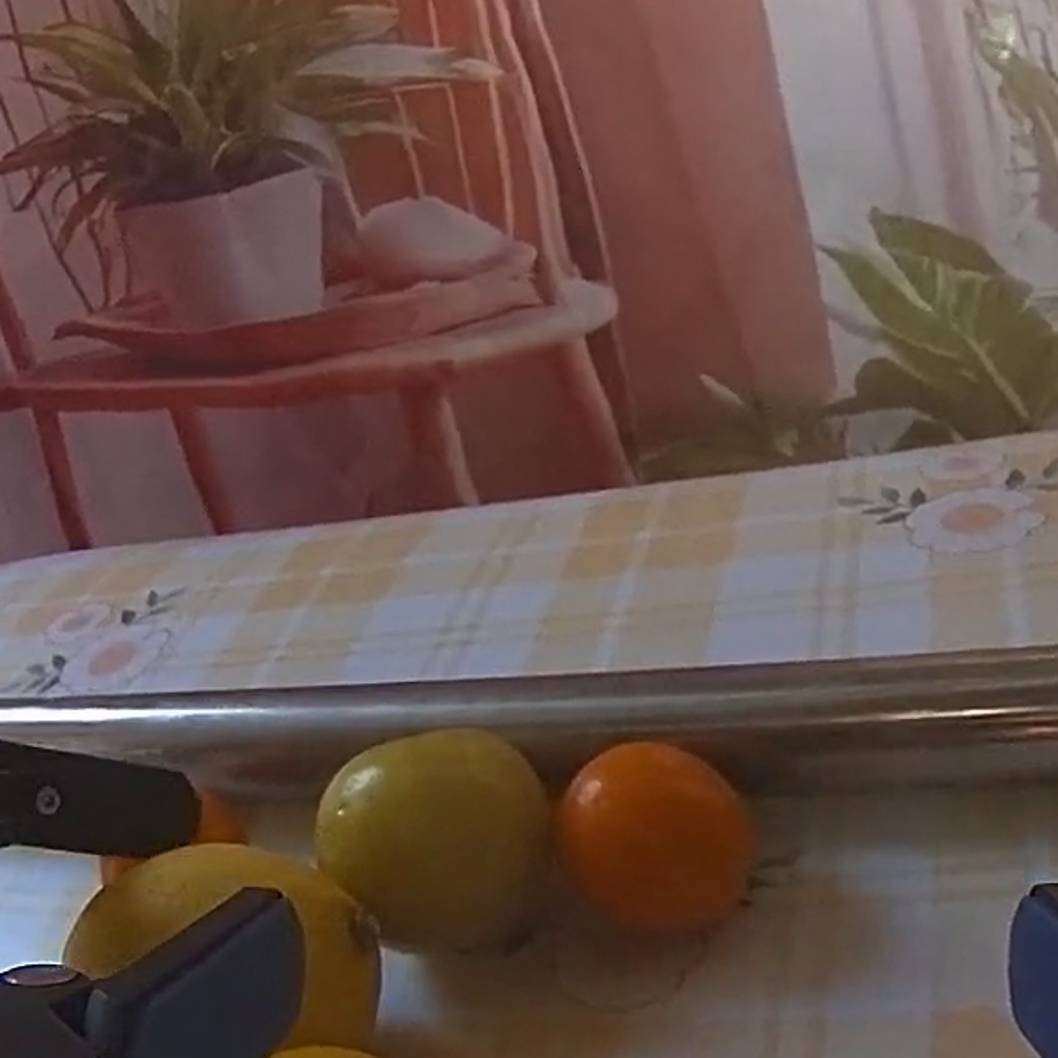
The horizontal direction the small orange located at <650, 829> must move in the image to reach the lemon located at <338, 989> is left.
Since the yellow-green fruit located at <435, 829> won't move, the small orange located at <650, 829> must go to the left in the image to meet it.
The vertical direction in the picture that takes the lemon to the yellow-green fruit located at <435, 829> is up.
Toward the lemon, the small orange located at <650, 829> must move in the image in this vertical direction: down.
